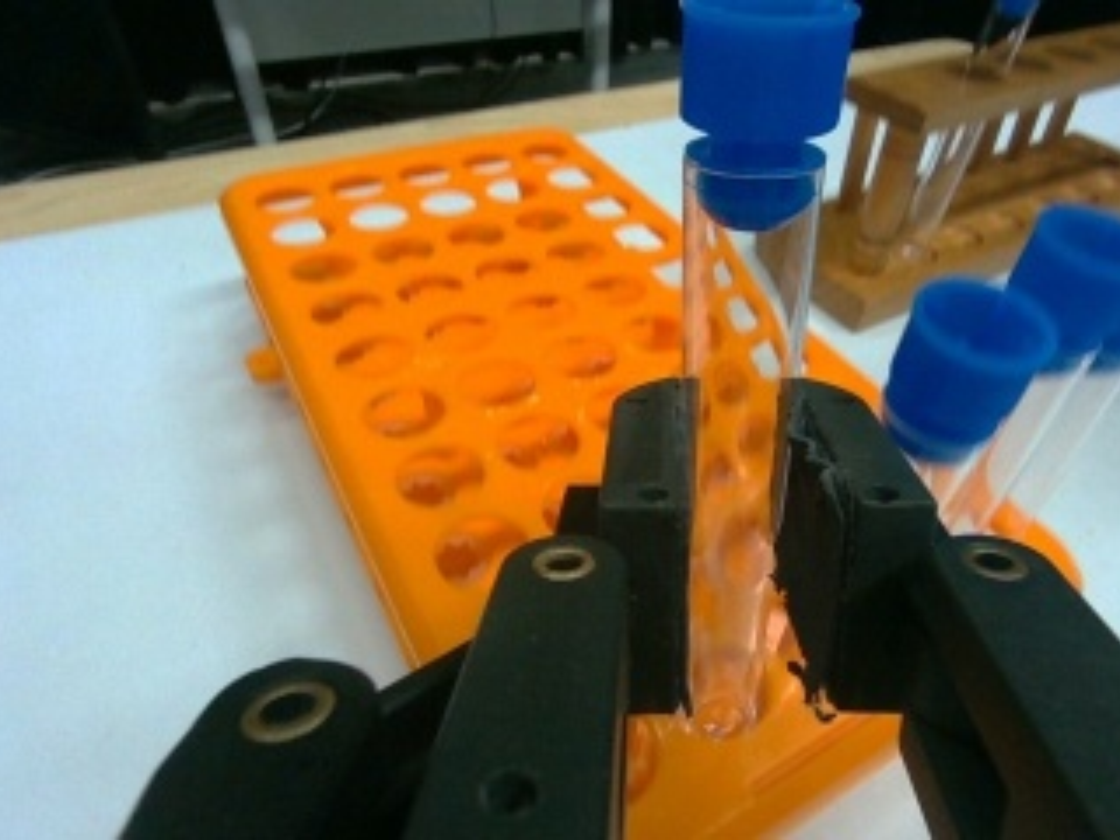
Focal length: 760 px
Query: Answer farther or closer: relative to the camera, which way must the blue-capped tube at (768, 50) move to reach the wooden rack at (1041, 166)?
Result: Farther.
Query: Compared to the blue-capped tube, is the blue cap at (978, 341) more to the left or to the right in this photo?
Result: Right.
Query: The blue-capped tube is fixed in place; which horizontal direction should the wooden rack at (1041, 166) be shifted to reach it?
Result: Left.
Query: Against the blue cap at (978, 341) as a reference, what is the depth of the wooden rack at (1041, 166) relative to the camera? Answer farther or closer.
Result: Farther.
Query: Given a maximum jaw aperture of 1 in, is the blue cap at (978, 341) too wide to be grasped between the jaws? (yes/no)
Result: No.
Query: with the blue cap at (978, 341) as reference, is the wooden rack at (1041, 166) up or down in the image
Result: Up.
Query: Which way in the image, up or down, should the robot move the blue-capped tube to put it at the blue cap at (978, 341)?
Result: Down.
